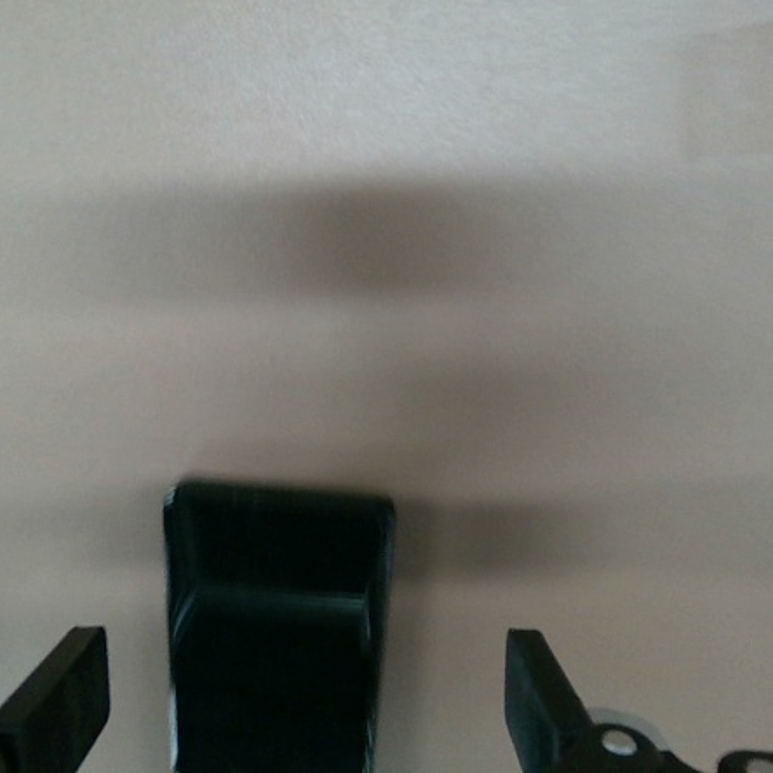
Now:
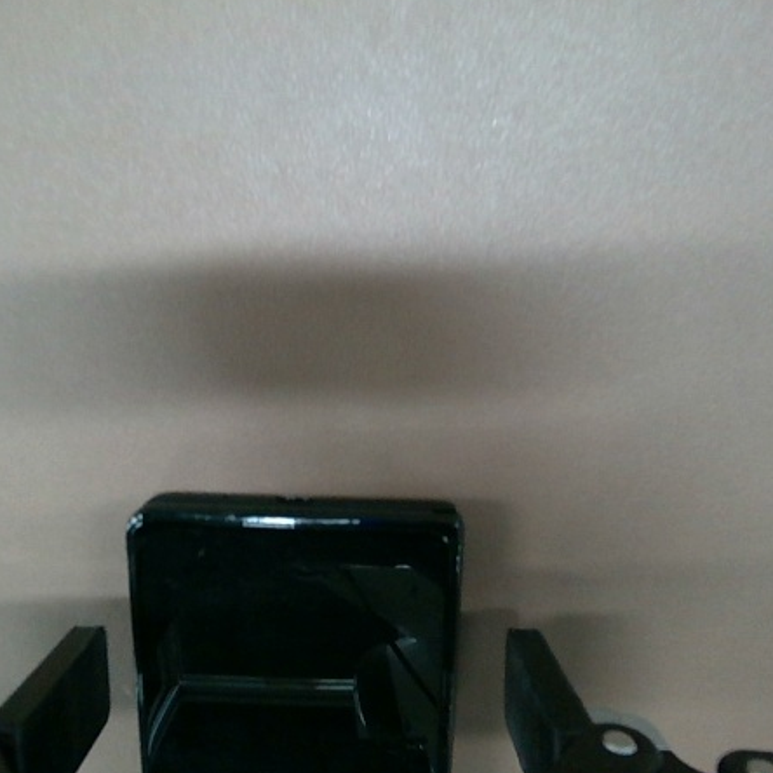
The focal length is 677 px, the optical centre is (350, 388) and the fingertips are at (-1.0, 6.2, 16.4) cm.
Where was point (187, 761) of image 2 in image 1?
[199, 655]
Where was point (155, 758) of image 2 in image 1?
[178, 646]
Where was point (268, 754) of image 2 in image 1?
[253, 649]
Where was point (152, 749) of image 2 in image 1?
[176, 638]
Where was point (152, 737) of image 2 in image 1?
[176, 627]
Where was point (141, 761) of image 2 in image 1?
[168, 644]
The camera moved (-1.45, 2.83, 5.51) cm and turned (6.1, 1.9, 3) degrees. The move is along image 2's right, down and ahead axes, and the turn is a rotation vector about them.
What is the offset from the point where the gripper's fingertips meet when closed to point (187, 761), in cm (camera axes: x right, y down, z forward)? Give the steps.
In image 1: (199, 655)
Lens distortion: small
Corrected for the turn = (199, 655) rotated by (-6.1, -1.9, -3) degrees = (184, 754)
Disparity in y = 754 - 761 = -7 px, too small to triangulate
Depth ~ 14.5 cm
Right of the camera = (x - centre x) * depth / focal length = (187 - 350) * 14.5 / 677 = -3.5 cm
Down from the camera = (y - centre y) * depth / focal length = (761 - 388) * 14.5 / 677 = 8.0 cm
Offset = (right, down, depth) - fingertips = (-3.5, 8.0, 14.5) - (-1.0, 6.2, 16.4) = (-2.5, 1.8, -1.9) cm
Between the fingers? maybe
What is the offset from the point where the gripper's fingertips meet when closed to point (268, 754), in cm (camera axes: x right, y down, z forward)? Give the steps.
In image 1: (253, 649)
Lens distortion: small
Corrected for the turn = (253, 649) rotated by (-6.1, -1.9, -3) degrees = (241, 743)
Disparity in x = 241 - 268 = -27 px
Pixels from centre = 241 - 350 = -109 px
Depth = (focal length * move right - pixels from centre * move ahead) / disparity = (677 * (-1.45) - (-109) * 5.51) / (-27) = (-981.65 - (-600.59)) / (-27) = -381.06 / (-27) = 14.1 cm
Right of the camera = (x - centre x) * depth / focal length = (268 - 350) * 14.1 / 677 = -1.7 cm
Down from the camera = (y - centre y) * depth / focal length = (754 - 388) * 14.1 / 677 = 7.6 cm
Offset = (right, down, depth) - fingertips = (-1.7, 7.6, 14.1) - (-1.0, 6.2, 16.4) = (-0.7, 1.4, -2.3) cm
Between the fingers? maybe
